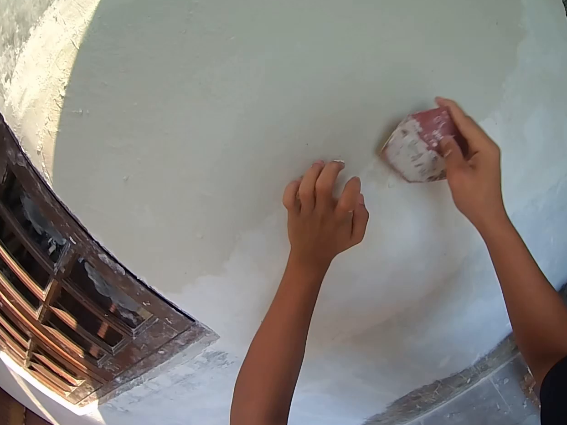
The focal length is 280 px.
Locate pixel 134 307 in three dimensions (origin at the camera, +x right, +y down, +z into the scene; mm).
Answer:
(-307, 183, 482)

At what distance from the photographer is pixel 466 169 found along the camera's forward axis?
0.230 metres

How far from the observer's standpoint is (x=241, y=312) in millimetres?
456

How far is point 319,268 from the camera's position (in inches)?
13.74

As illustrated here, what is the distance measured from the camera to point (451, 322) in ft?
1.797

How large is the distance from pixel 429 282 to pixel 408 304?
0.061 metres

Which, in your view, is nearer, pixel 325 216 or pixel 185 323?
pixel 325 216

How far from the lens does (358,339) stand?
521 millimetres

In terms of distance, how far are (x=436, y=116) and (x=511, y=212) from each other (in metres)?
0.318

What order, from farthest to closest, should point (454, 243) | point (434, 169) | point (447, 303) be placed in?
point (447, 303)
point (454, 243)
point (434, 169)

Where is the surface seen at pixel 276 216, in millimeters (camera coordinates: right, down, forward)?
(-9, 5, 364)

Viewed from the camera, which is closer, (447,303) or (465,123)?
(465,123)

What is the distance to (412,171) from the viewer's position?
315mm

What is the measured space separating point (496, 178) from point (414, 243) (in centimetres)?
20.2

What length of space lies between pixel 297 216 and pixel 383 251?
0.166 metres

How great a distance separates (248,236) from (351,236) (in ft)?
0.454

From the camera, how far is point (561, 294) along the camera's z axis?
62.3 centimetres

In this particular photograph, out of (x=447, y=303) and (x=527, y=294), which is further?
(x=447, y=303)

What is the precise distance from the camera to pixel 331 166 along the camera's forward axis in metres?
0.297

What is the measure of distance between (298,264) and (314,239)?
3.8 cm

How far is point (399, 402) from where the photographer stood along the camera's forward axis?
775 millimetres

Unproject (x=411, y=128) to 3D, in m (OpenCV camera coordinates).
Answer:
(0.138, -0.095, 0.275)

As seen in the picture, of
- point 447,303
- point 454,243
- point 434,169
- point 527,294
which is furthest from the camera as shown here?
point 447,303
